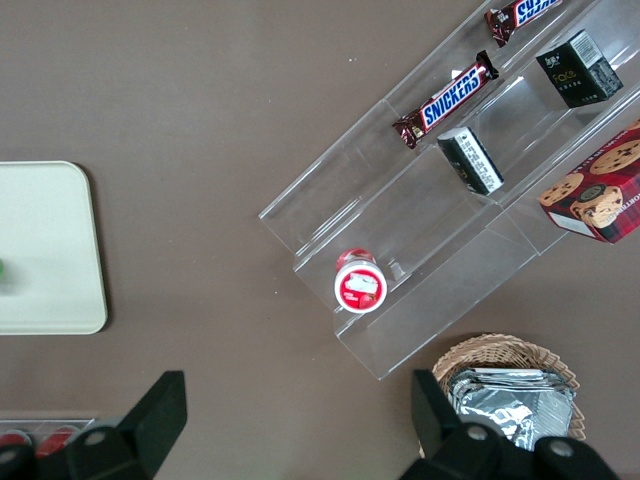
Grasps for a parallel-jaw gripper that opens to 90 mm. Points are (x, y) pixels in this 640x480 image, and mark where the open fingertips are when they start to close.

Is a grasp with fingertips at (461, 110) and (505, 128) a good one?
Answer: No

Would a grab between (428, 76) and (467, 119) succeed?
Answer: Yes

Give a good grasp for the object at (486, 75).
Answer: [[437, 85], [457, 111]]

